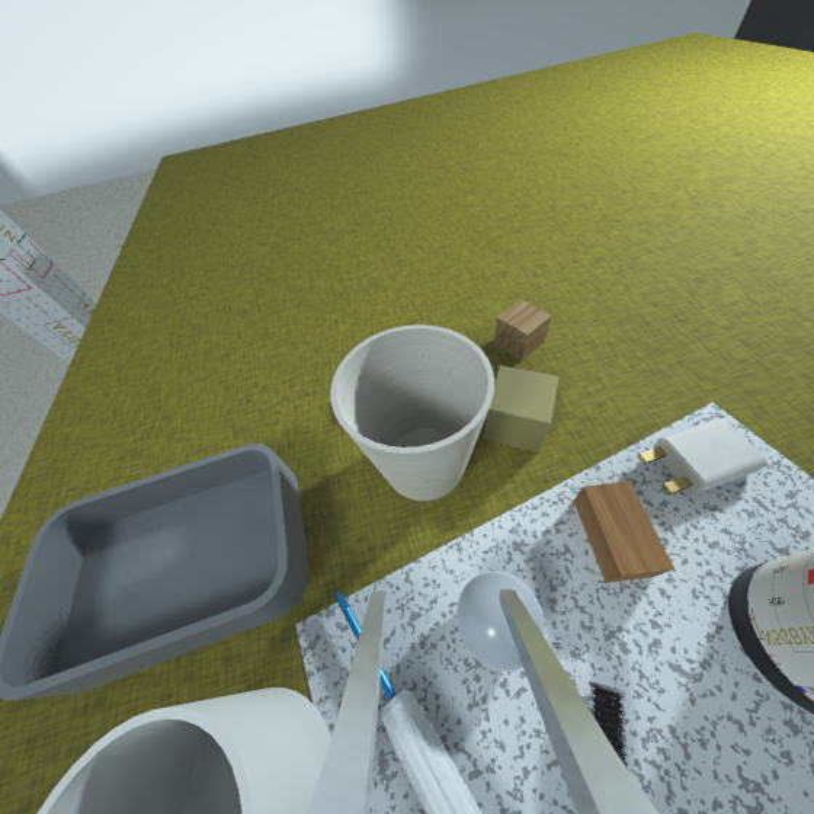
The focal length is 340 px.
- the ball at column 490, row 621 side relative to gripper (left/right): right
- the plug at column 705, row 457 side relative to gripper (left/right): right
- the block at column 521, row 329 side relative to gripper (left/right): right
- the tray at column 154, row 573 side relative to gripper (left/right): left
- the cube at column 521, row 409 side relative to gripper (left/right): right
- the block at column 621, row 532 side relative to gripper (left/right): right
